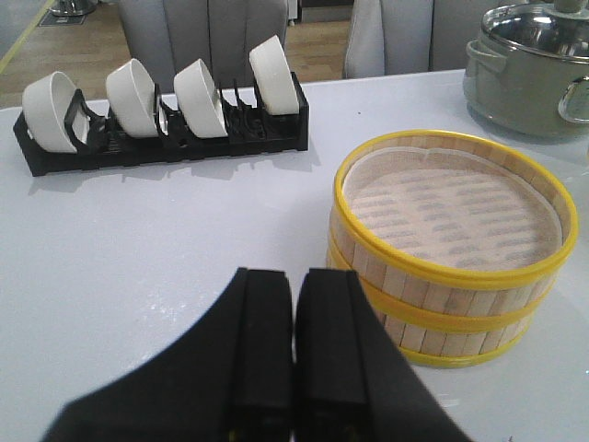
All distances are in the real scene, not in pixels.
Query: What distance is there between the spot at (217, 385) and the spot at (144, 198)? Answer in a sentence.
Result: The segment joining the spot at (217, 385) and the spot at (144, 198) has a length of 58.1 cm.
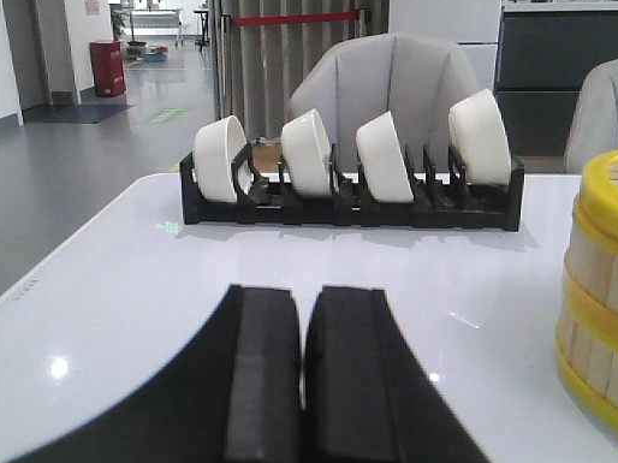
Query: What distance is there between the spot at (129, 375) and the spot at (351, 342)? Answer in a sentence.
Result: The segment joining the spot at (129, 375) and the spot at (351, 342) has a length of 38.8 cm.
